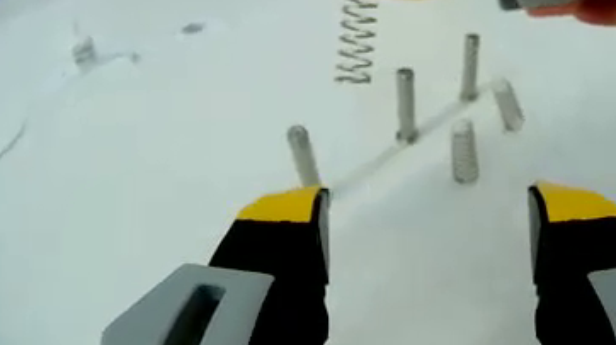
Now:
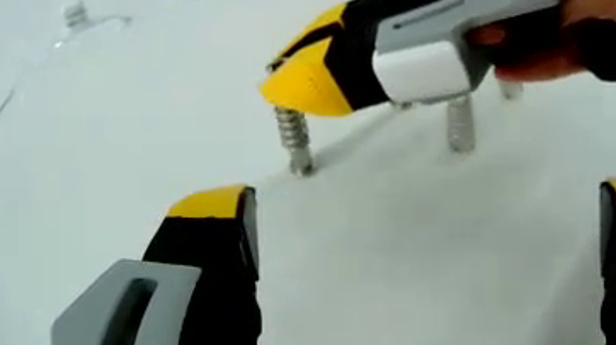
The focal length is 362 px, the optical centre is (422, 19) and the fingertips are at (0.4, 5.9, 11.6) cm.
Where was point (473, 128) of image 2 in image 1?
[476, 159]
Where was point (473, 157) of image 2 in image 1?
[478, 185]
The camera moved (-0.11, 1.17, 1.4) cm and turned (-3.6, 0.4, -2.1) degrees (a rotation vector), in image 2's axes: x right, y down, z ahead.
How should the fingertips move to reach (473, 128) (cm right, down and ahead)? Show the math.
Match in image 1: (476, 159)
Lens distortion: small
With the camera's turn undone = (476, 159) rotated by (3.6, -0.4, 2.1) degrees = (468, 135)
Shift in y = 135 - 128 = 7 px, too small to triangulate
Depth by eye ≈ 22.3 cm
Right of the camera ≈ 3.3 cm
Down from the camera ≈ 7.0 cm
From the fingertips = (right, down, depth) - fingertips = (3.3, 7.0, 22.3) - (0.4, 5.9, 11.6) = (2.9, 1.1, 10.7) cm
Is that point where the fingertips would close? no
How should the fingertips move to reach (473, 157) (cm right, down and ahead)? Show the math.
Match in image 1: (478, 185)
Lens distortion: too large to triangulate
Depth by eye ≈ 20.6 cm
Right of the camera ≈ 3.1 cm
Down from the camera ≈ 8.4 cm
From the fingertips = (right, down, depth) - fingertips = (3.1, 8.4, 20.6) - (0.4, 5.9, 11.6) = (2.7, 2.5, 9.0) cm
Is that point where the fingertips would close? no
